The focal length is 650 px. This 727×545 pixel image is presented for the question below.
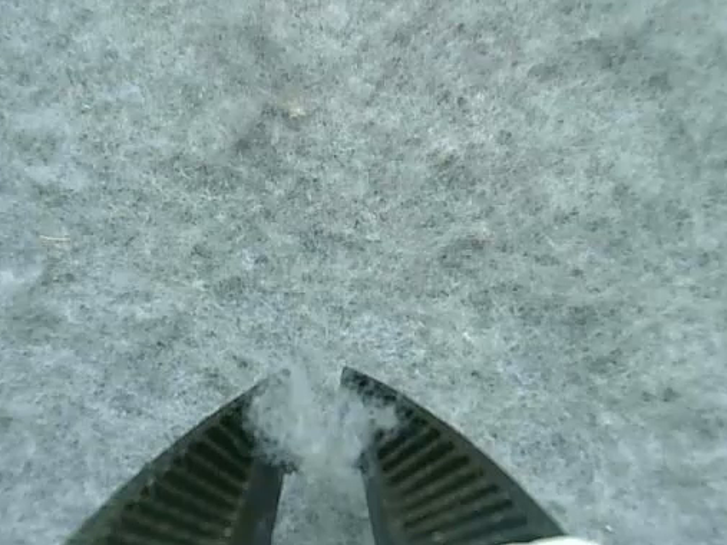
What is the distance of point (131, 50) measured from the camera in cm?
14.5

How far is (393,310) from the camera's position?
0.137m

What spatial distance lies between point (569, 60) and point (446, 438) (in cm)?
8.7

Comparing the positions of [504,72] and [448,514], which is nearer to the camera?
[448,514]

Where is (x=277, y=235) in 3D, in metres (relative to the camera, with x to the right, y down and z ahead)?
(-0.019, -0.008, 0.139)

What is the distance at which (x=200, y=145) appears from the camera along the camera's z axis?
0.466ft

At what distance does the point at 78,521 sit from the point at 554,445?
10.0cm

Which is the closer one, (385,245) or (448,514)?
(448,514)

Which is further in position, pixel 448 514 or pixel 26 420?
pixel 26 420

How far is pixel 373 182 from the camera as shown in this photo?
141 millimetres

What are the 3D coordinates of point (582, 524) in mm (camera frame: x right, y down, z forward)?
(44, 51, 131)

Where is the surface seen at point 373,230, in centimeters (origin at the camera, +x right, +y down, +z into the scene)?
(0.2, -0.9, 13.9)

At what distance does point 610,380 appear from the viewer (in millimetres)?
135

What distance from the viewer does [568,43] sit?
14.5 cm

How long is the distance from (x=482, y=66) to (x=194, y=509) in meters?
0.107

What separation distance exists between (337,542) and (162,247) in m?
0.072

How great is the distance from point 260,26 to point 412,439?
96mm

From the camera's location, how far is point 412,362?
13.6cm

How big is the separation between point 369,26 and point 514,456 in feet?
0.319

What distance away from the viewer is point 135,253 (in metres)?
0.139

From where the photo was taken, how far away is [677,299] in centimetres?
13.7
